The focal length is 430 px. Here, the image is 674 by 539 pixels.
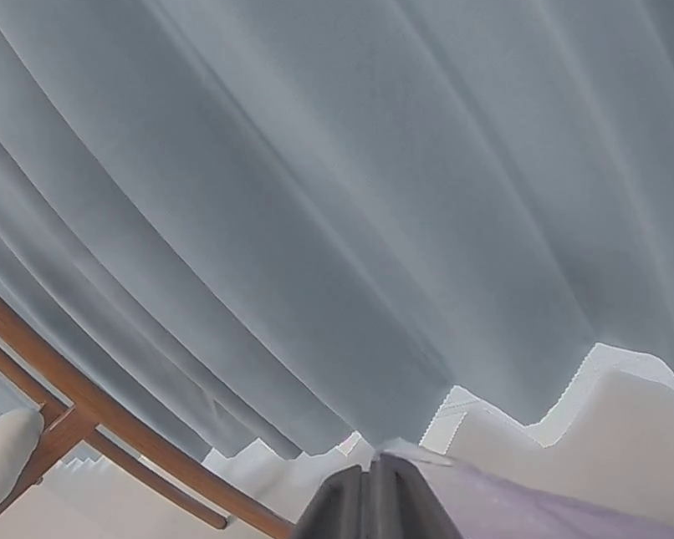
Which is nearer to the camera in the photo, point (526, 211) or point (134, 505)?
point (526, 211)

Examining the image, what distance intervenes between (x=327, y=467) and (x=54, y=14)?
0.740 m

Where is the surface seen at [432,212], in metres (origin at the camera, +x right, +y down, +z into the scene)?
(0.084, -0.050, 0.374)

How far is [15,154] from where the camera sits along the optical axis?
0.470m

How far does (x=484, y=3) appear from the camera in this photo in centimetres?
25.9

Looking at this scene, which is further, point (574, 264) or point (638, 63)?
point (574, 264)

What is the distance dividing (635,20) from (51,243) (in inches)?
30.25

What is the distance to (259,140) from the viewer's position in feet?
1.472

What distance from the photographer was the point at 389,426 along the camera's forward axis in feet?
1.802

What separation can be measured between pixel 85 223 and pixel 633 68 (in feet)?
1.951

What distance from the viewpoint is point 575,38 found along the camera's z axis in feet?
0.722

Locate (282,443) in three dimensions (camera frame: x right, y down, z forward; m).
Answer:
(-0.095, 0.292, 0.705)

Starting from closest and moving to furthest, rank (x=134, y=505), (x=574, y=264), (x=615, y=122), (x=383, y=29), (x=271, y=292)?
(x=615, y=122) < (x=383, y=29) < (x=574, y=264) < (x=271, y=292) < (x=134, y=505)

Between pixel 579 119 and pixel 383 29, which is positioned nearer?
pixel 579 119

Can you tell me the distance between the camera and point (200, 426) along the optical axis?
757mm

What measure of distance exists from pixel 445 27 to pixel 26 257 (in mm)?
711

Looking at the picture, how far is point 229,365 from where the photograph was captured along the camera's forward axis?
59.6cm

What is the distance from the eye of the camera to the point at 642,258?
0.982ft

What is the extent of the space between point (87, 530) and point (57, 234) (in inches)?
40.85

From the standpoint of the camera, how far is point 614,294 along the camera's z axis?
1.241 feet

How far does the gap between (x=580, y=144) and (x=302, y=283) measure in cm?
31.6

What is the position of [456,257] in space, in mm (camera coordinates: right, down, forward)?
(110, -10, 390)

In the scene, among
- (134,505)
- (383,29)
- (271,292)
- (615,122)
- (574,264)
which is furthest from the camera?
(134,505)
